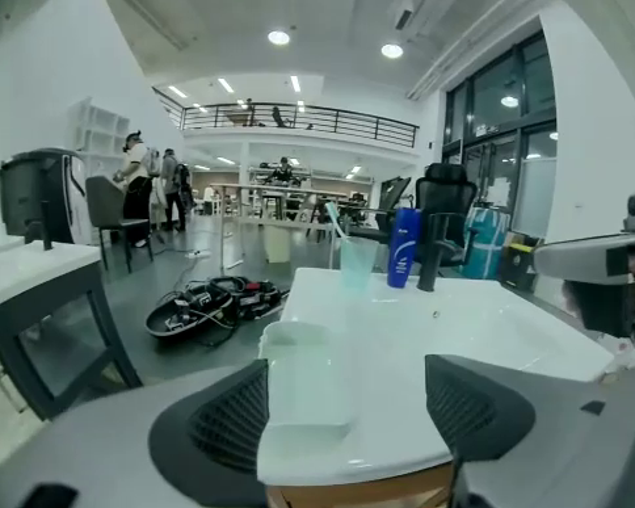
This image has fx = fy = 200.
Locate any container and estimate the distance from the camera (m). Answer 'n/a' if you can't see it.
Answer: (301, 369), 0.19 m
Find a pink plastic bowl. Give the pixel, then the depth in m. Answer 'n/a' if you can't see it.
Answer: n/a
